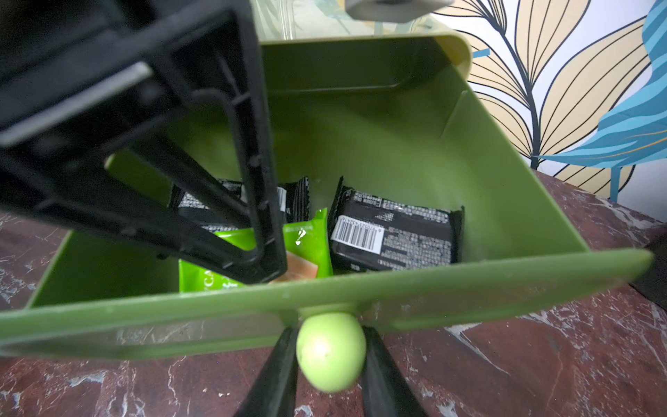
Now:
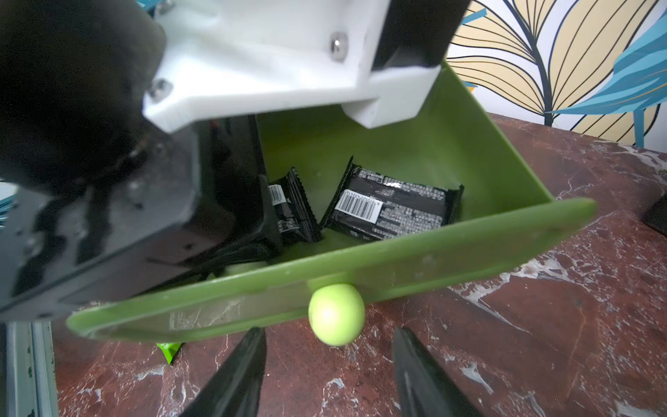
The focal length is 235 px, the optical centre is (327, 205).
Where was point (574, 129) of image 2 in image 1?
[557, 176]
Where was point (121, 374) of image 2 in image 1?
[51, 376]
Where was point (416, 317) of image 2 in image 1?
[396, 345]
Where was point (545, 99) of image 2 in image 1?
[533, 144]
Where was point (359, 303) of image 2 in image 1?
[361, 339]
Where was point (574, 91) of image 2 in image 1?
[560, 140]
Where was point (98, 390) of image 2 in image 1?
[17, 394]
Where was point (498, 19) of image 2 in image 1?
[499, 61]
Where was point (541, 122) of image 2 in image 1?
[528, 164]
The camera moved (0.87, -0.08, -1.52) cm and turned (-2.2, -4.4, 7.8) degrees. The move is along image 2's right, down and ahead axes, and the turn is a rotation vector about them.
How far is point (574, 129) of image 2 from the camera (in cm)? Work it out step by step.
Same point in image 1: (557, 176)
Lens distortion: small
With the camera's turn undone = (557, 176) rotated by (2.2, 4.4, -7.8) degrees = (590, 129)
Shift in x = 590 - 574 = 16 px
Pixels from centre = 590 - 327 = 263 px
Depth = (focal length * move right - pixels from centre * move ahead) / shift = (235 * 0.87 - 263 * (-1.52)) / 16 = (204.45 - (-399.76)) / 16 = 604.21 / 16 = 37.8 cm
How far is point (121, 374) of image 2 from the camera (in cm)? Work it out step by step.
Same point in image 1: (51, 376)
Lens distortion: small, but non-square pixels can throw off triangulation
Depth ≈ 25.7 cm
